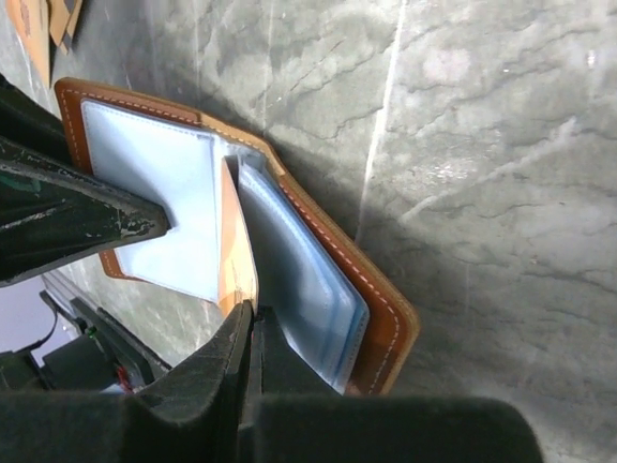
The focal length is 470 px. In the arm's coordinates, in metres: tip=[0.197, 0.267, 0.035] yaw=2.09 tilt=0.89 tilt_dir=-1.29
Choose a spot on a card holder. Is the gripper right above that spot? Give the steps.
Card holder: at (392, 326)
Going straight down, the gripper lands at: (312, 279)
Error right in the image ~ 0.044 m
Error up in the image ~ 0.024 m, after correcting for the viewing angle (in raw pixels, the point is below the landing spot)
Image right, in the arm's axes = (cos(yaw), sin(yaw)) = (cos(2.09), sin(2.09)) = (-0.496, 0.868)
Image up, in the arm's axes = (-sin(yaw), cos(yaw)) = (-0.868, -0.496)
Move = error right * image right + error up * image up = 0.044 * (-0.496, 0.868) + 0.024 * (-0.868, -0.496) = (-0.043, 0.026) m
Target = tip + move = (0.197, 0.267) + (-0.043, 0.026) = (0.154, 0.293) m
Length of the move = sqrt((-0.043)**2 + 0.026**2) = 0.050 m
Lined up (within 0.02 m)? 0.050 >= 0.02, so no
